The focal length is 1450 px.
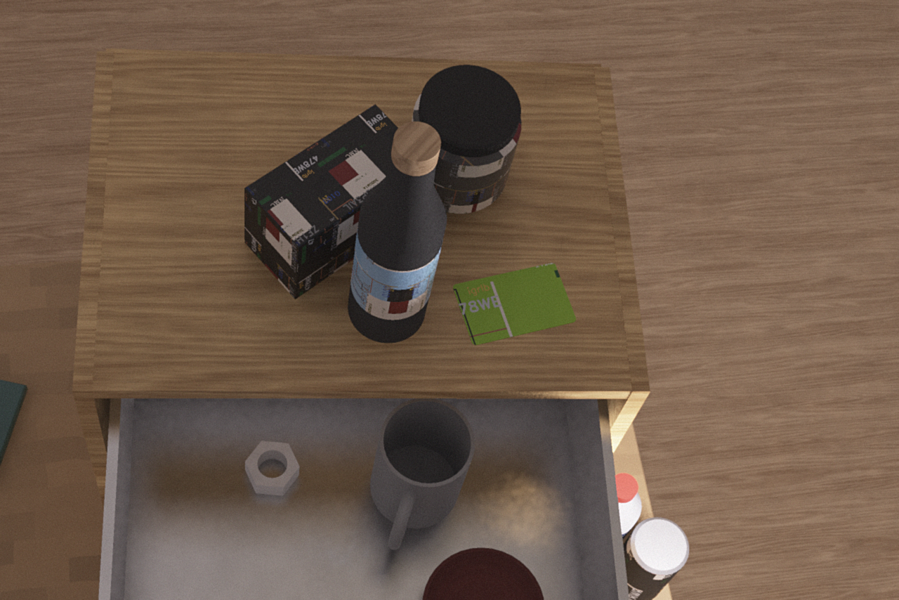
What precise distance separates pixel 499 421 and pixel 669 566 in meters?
0.434

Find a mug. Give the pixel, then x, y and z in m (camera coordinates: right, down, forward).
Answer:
(420, 456), at (-0.025, 0.131, 1.221)

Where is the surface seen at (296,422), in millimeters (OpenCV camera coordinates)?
(-130, 104, 1226)

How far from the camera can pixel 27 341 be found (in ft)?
5.734

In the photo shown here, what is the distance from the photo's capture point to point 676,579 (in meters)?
2.625

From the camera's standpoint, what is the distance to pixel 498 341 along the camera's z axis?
1114mm

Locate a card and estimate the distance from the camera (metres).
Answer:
(513,303), 1.129 metres

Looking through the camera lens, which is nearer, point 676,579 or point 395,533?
point 395,533

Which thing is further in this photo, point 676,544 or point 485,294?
point 676,544

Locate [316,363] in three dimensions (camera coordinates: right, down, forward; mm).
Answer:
(-100, 48, 1086)

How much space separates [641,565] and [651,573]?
0.045 ft

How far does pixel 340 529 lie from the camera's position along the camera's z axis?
1.187 meters

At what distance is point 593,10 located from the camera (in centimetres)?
320.8

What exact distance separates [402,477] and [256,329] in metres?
0.158

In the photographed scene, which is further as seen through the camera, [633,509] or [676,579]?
[676,579]

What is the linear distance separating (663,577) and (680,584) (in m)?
1.063

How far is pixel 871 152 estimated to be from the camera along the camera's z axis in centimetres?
312.2

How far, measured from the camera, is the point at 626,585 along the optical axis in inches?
42.53

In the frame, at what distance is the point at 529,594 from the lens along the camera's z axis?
116.8 centimetres
